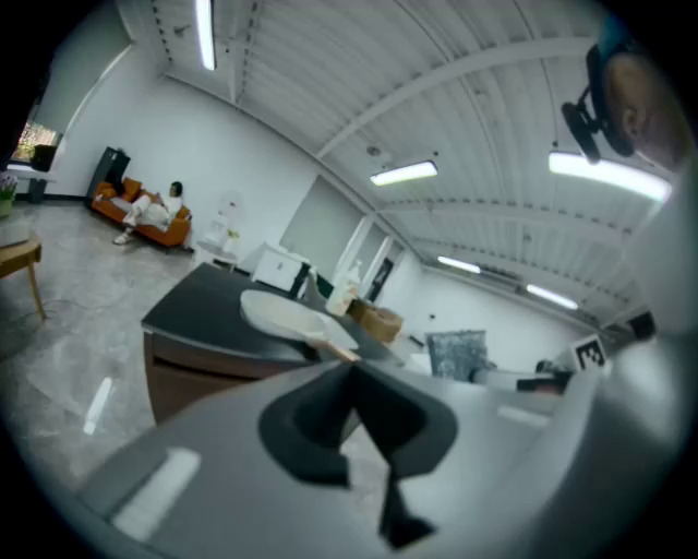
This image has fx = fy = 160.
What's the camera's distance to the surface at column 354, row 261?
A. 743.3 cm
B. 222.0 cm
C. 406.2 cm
C.
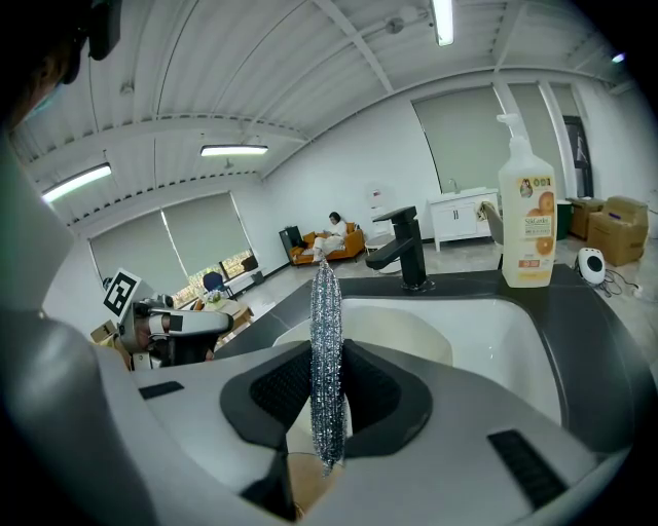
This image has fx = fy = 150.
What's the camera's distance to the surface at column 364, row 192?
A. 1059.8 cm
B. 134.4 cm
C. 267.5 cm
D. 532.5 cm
C.
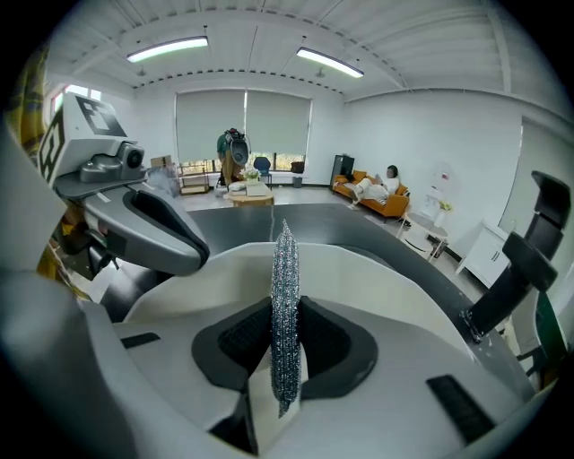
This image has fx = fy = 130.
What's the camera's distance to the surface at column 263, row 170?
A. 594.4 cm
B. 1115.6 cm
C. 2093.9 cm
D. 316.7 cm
D.
